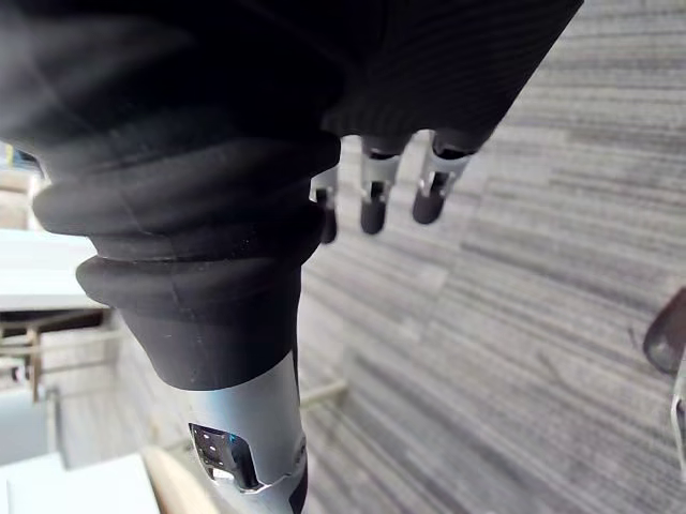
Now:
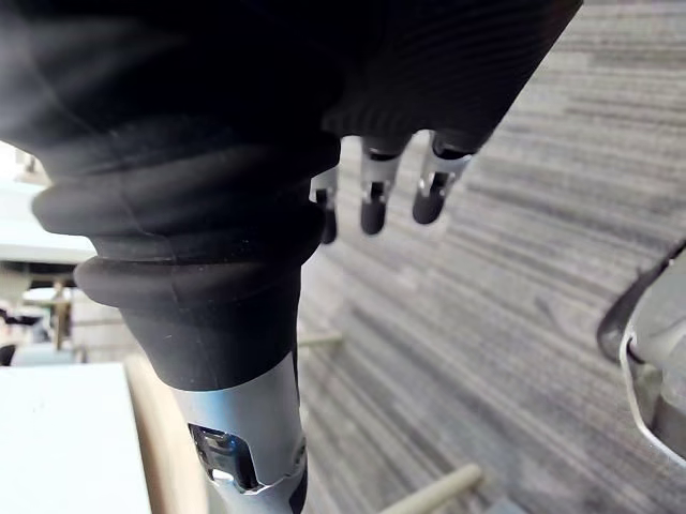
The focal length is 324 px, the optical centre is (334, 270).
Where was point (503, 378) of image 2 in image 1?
[513, 428]
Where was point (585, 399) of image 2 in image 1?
[593, 449]
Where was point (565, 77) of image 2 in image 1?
[546, 151]
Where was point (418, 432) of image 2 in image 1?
[433, 481]
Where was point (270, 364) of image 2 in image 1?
on the gripper
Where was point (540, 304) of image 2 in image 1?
[542, 359]
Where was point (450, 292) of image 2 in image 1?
[455, 345]
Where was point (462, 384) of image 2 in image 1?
[474, 435]
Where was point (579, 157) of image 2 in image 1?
[565, 224]
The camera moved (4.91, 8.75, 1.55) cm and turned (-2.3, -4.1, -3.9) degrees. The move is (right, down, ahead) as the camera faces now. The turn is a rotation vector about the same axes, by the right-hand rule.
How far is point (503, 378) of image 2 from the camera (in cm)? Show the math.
Match in image 1: (513, 428)
Lens distortion: small
Corrected for the turn = (513, 428) rotated by (2.3, 4.1, 3.9) degrees = (529, 431)
Parallax in y = 431 - 378 = 53 px
Pixels from centre = 431 - 270 = 161 px
Depth = (focal length * move down - pixels from centre * move ahead) / parallax = (324 * 8.75 - 161 * 1.55) / 53 = (2835 - 249.55) / 53 = 2585.45 / 53 = 48.8 cm
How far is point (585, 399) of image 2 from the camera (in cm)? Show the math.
Match in image 1: (593, 449)
Lens distortion: small
Corrected for the turn = (593, 449) rotated by (2.3, 4.1, 3.9) degrees = (613, 461)
Parallax in y = 461 - 399 = 62 px
Pixels from centre = 461 - 270 = 191 px
Depth = (focal length * move down - pixels from centre * move ahead) / parallax = (324 * 8.75 - 191 * 1.55) / 62 = (2835 - 296.05) / 62 = 2538.95 / 62 = 41.0 cm
